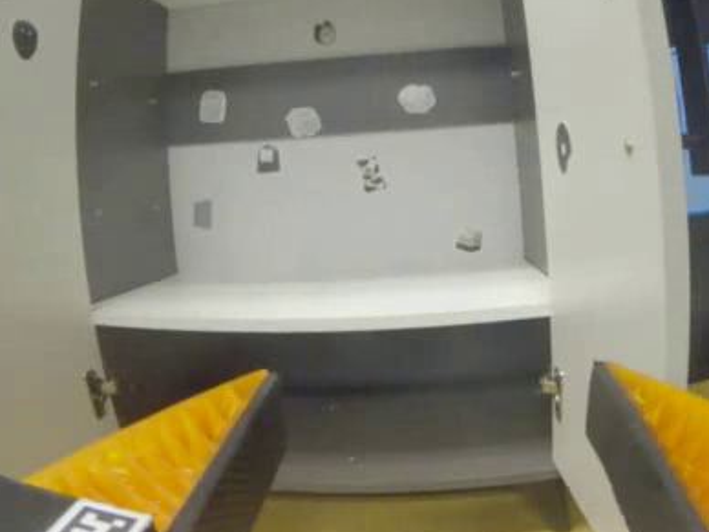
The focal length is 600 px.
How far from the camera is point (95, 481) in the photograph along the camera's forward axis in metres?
0.106

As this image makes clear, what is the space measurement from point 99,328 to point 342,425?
1.120 feet

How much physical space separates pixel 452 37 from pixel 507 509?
2.322 feet

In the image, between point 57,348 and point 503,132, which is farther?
point 503,132

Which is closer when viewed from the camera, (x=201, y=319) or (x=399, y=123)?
(x=201, y=319)

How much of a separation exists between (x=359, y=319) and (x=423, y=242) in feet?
0.984

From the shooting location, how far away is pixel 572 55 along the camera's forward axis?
0.337 metres

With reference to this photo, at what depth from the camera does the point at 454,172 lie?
0.786m

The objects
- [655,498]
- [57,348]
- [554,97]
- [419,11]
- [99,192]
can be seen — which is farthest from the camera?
[419,11]

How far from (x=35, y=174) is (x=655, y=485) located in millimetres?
525

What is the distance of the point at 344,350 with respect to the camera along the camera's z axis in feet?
2.847

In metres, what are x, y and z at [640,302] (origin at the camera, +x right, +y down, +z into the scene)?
(0.145, 0.027, 0.277)

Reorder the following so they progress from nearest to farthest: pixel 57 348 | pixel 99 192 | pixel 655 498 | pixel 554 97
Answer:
pixel 655 498
pixel 554 97
pixel 57 348
pixel 99 192

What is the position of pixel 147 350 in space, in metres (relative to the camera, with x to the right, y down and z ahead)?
(-0.248, 0.124, 0.674)

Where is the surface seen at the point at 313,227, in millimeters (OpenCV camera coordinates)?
(-58, -60, 826)

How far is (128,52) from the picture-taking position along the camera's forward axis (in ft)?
2.178

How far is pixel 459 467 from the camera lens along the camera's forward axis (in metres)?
0.609

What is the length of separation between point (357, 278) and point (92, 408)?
40.9 cm

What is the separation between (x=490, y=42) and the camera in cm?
73.7

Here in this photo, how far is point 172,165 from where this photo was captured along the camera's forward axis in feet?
2.719

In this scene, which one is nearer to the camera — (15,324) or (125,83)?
(15,324)

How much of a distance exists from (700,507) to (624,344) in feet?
0.793

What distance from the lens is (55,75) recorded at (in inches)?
19.20
